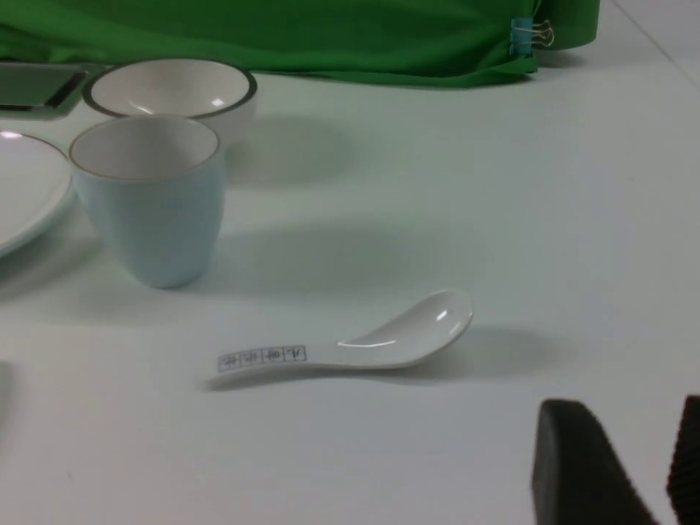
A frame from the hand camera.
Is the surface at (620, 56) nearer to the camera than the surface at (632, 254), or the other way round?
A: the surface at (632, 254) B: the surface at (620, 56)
A: the surface at (632, 254)

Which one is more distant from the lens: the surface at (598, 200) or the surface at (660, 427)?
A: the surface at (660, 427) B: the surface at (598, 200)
B: the surface at (598, 200)

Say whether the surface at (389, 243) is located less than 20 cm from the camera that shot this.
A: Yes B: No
B: No

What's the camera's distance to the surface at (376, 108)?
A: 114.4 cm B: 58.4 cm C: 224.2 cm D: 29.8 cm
B: 58.4 cm

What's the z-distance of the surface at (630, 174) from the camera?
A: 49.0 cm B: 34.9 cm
A: 49.0 cm

